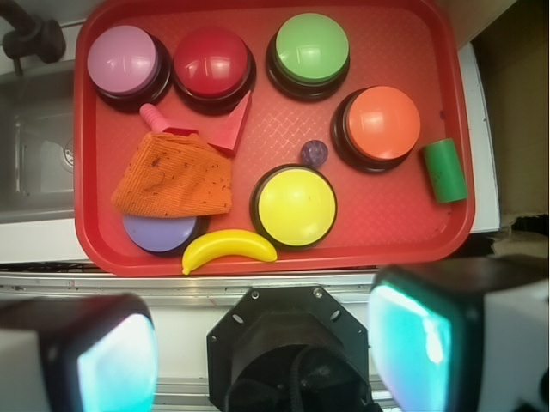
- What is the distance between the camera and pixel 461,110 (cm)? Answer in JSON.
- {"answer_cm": 29.2}
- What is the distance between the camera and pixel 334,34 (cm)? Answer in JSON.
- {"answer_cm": 27.2}
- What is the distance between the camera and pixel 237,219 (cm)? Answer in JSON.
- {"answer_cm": 29.2}
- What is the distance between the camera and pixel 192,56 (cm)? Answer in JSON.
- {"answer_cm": 26.7}
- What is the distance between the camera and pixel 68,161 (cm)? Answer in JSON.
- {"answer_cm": 29.4}
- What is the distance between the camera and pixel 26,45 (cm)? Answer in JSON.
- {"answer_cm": 27.5}
